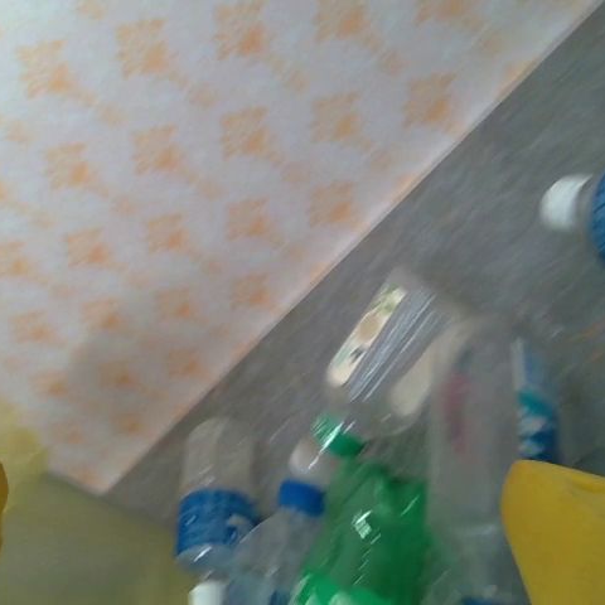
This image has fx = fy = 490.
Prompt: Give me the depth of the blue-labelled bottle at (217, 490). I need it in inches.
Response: around 15.6 in

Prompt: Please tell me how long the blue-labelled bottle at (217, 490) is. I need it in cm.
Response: around 12.8 cm

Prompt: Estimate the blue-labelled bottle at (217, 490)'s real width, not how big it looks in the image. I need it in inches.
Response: around 2.4 in

